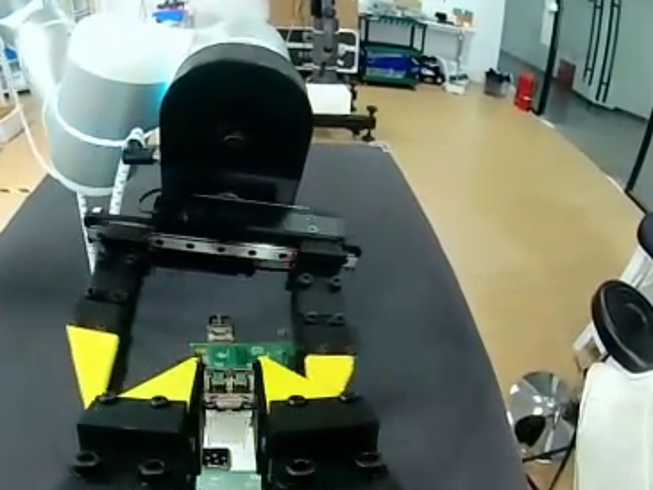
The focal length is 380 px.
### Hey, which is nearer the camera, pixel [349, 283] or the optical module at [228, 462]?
I'd say the optical module at [228, 462].

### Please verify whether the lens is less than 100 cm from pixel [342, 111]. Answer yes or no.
No.

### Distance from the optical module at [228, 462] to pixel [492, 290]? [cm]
approx 162 cm

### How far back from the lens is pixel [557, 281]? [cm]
Around 164 cm.

